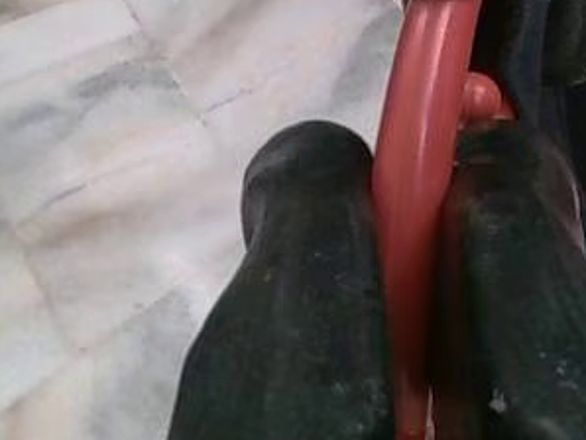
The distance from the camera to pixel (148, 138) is 103 centimeters.
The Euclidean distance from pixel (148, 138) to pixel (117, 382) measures 31 centimeters.
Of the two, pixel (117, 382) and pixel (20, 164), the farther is pixel (20, 164).
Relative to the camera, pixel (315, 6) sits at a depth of 108 centimeters.
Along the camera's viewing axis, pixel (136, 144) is 102 centimeters out.
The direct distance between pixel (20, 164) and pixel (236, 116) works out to 29 centimeters.
